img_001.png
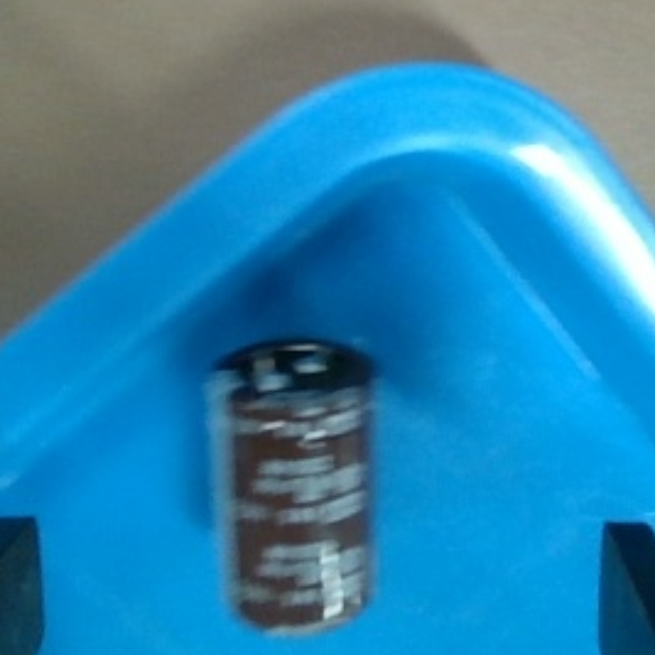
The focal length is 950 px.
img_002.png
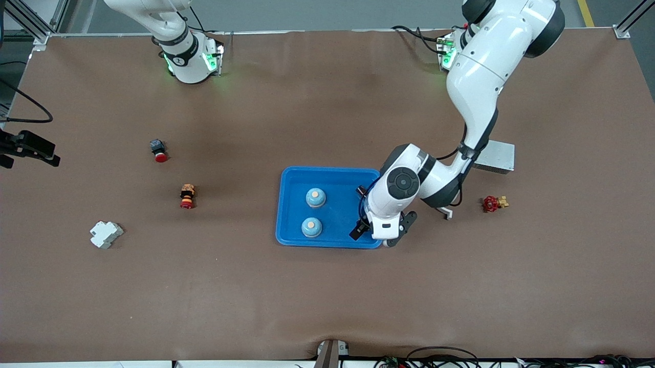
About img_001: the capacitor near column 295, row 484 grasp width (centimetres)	2.7
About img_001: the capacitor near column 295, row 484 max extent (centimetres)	4.9
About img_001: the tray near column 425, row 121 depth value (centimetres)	14.6
